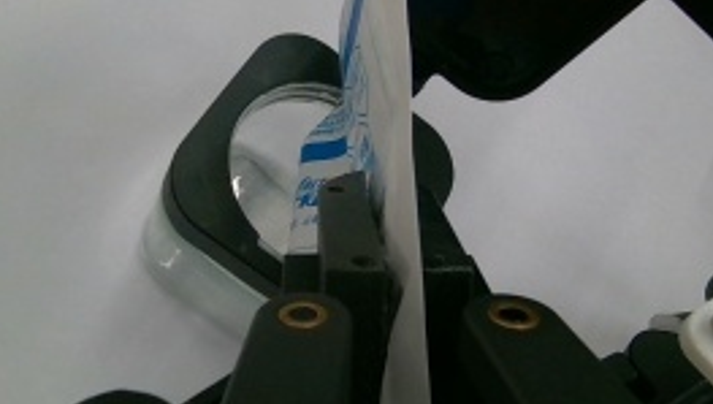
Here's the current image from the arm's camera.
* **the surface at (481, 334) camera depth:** 7.2 centimetres
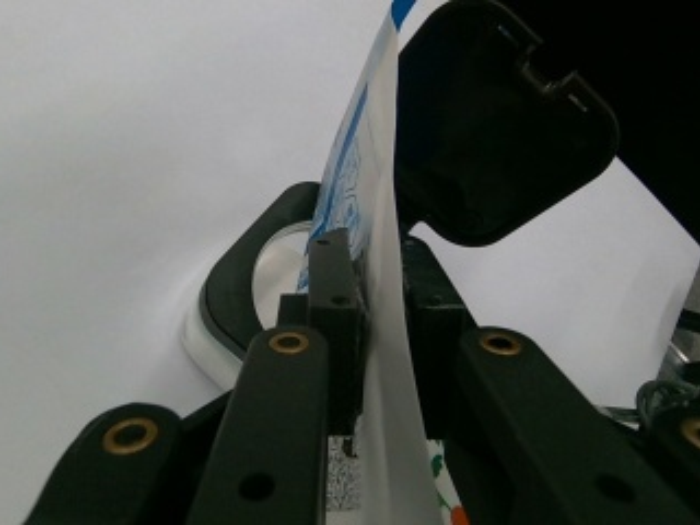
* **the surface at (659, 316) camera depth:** 38.8 centimetres
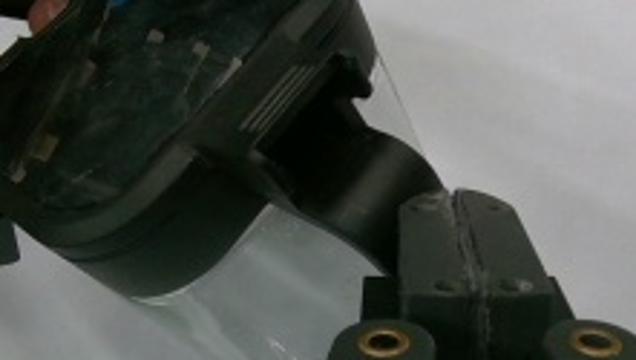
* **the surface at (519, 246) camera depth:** 8.2 centimetres
